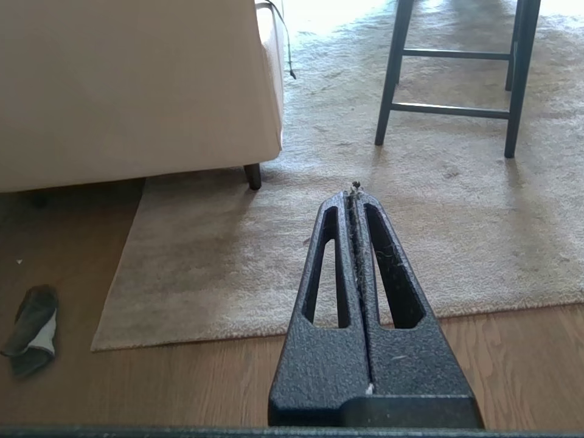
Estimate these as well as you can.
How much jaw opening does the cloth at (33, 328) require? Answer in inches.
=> 3.9 inches.
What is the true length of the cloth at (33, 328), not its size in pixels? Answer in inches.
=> 8.2 inches.
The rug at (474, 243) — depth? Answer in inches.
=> 36.3 inches.
